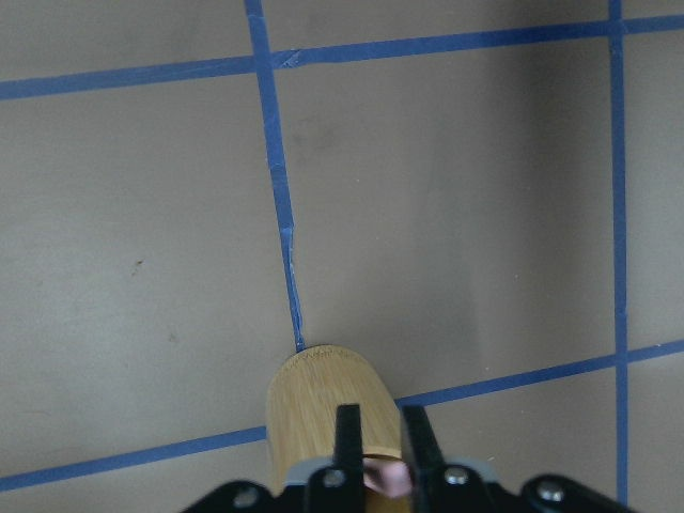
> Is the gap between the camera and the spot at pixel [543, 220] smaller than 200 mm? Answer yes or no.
no
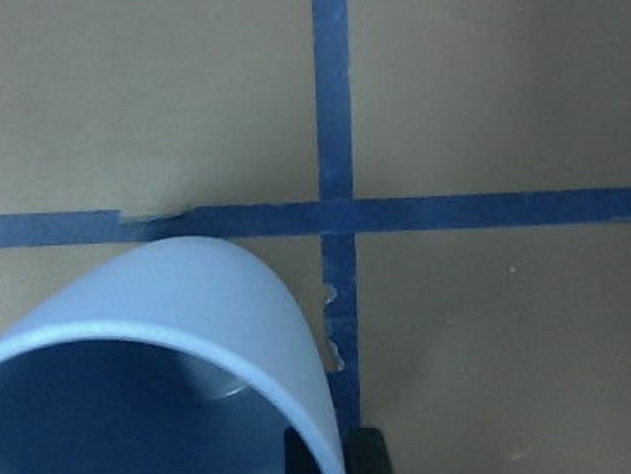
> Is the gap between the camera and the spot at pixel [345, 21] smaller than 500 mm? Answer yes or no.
yes
